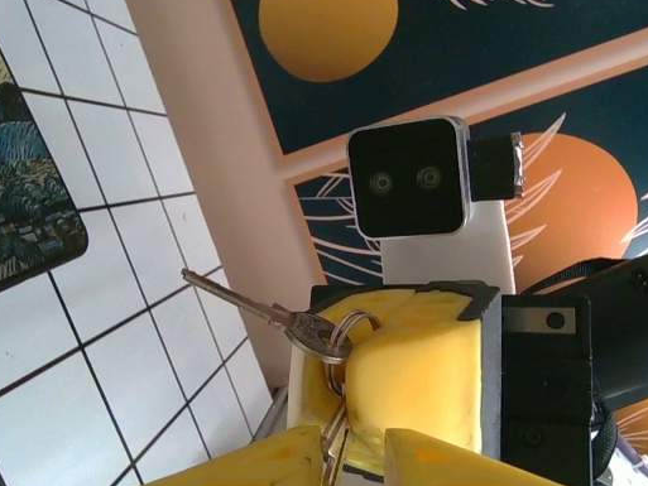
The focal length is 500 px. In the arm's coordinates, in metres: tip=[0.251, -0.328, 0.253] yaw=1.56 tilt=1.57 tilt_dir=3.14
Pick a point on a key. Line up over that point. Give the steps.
Key: at (307, 330)
Going straight down, the gripper lands: left of the image
Offset right in the image ~ -0.016 m (as if seen from straight overhead; perspective puts the point's pixel right of the landing spot)
Offset up in the image ~ 0.021 m
Image right, in the arm's axes = (cos(yaw), sin(yaw)) = (cos(1.56), sin(1.56)) = (0.011, 1.000)
Image up, in the arm's axes = (-sin(yaw), cos(yaw)) = (-1.000, 0.011)
Move = offset right * image right + offset up * image up = -0.016 * (0.011, 1.000) + 0.021 * (-1.000, 0.011) = (-0.021, -0.016) m
Goal = tip + move = (0.251, -0.328) + (-0.021, -0.016) = (0.230, -0.344) m
Distance to move = sqrt((-0.021)**2 + (-0.016)**2) = 0.026 m
Lined up to begin with (within 0.02 m)? 0.026 >= 0.02, so no
